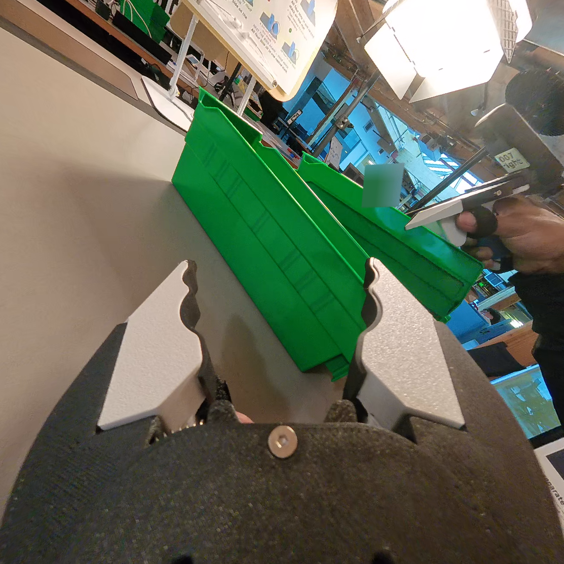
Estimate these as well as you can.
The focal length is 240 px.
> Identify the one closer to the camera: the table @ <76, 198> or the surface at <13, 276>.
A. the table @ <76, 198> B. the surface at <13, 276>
B
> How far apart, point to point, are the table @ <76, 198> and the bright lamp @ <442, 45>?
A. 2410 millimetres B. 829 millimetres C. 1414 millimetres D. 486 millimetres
B
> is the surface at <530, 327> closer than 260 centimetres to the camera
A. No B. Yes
B
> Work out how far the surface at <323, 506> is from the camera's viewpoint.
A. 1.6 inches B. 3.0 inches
A
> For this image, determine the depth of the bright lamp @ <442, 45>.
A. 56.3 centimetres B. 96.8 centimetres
A
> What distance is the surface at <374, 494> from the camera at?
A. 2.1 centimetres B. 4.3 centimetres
B
